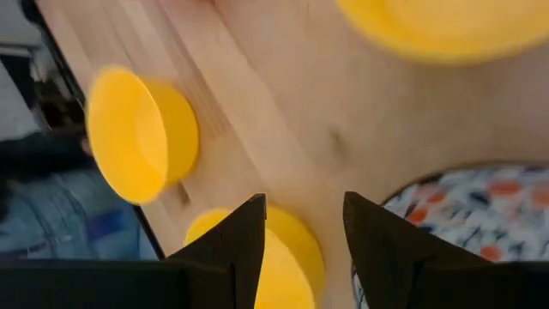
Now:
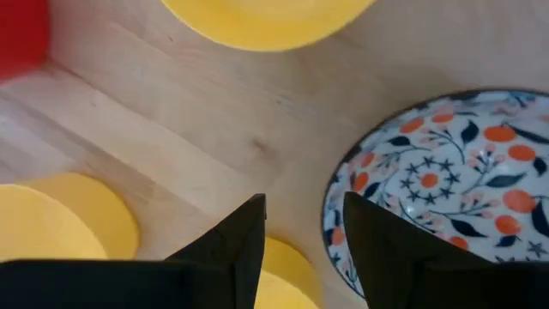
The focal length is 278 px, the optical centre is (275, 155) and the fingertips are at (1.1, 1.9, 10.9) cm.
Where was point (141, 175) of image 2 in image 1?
[223, 114]
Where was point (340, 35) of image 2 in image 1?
[468, 69]
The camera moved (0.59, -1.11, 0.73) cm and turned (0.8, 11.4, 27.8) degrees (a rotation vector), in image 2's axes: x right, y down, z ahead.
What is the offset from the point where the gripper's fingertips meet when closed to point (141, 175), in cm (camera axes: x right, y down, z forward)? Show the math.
Match in image 1: (223, 114)
Lens distortion: small
Without the rotation = (223, 114) rotated by (-0.8, -11.4, -27.8) degrees = (152, 160)
Shift in y = 160 − 175 = -15 px
Pixels from centre = 160 − 155 = 5 px
Depth = (focal length × move down − pixels from centre × move ahead) ÷ shift = (278 × (-1.11) − 5 × 0.73) ÷ (-15) = (-308.58 − 3.65) ÷ (-15) = -312.23 ÷ (-15) = 20.8 cm
Right of the camera = (x − centre x) × depth ÷ focal length = (141 − 275) × 20.8 ÷ 278 = -10.0 cm
Down from the camera = (y − centre y) × depth ÷ focal length = (175 − 155) × 20.8 ÷ 278 = 1.5 cm
From the fingertips = (right, down, depth) − fingertips = (-10.0, 1.5, 20.8) − (1.1, 1.9, 10.9) = (-11.1, -0.4, 9.9) cm
Is that point where the fingertips would close? no
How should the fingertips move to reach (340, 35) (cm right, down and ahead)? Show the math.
Match in image 1: (468, 69)
Lens distortion: small, but the point shifts too little to triangulate reliably
Depth ≈ 14.9 cm
Right of the camera = (x − centre x) × depth ÷ focal length = (340 − 275) × 14.9 ÷ 278 = 3.5 cm
Down from the camera = (y − centre y) × depth ÷ focal length = (35 − 155) × 14.9 ÷ 278 = -6.4 cm
From the fingertips = (right, down, depth) − fingertips = (3.5, -6.4, 14.9) − (1.1, 1.9, 10.9) = (2.4, -8.3, 4.0) cm
Is that point where the fingertips would close? no
